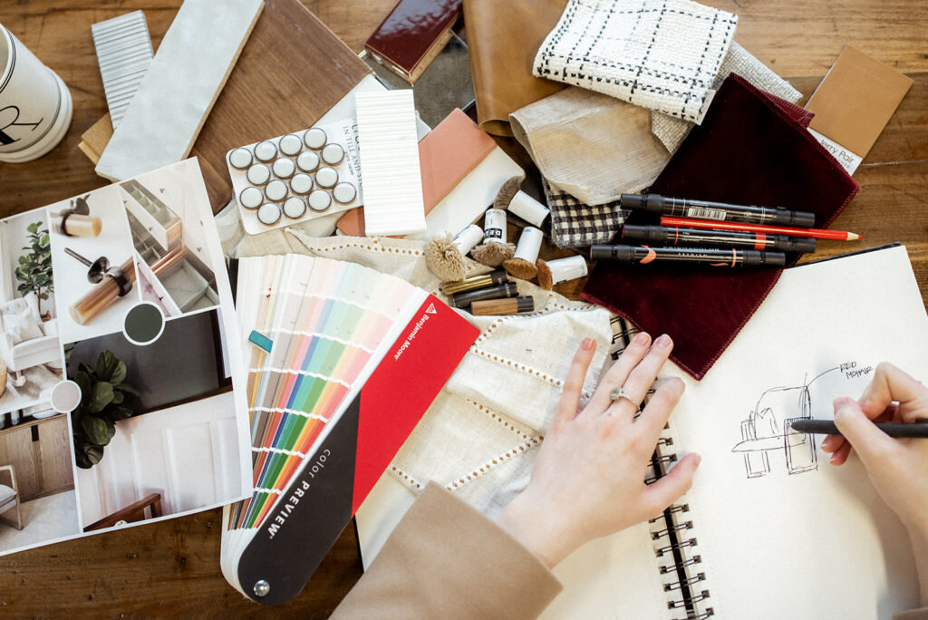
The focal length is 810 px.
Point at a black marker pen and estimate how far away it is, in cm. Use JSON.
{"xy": [716, 210], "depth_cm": 61.8}
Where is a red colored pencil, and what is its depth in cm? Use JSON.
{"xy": [761, 228], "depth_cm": 61.7}
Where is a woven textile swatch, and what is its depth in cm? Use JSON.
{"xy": [589, 144], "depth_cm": 63.5}
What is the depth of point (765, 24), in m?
0.666
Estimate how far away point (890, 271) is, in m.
0.623
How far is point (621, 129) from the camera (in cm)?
64.0
